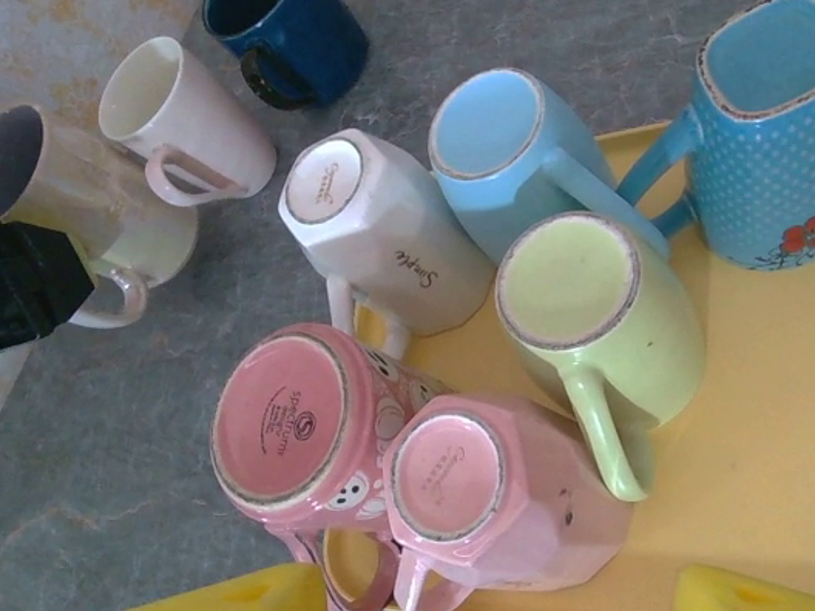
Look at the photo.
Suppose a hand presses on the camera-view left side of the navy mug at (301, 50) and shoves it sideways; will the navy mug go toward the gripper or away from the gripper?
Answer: toward the gripper
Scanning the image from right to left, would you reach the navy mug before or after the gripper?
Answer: after
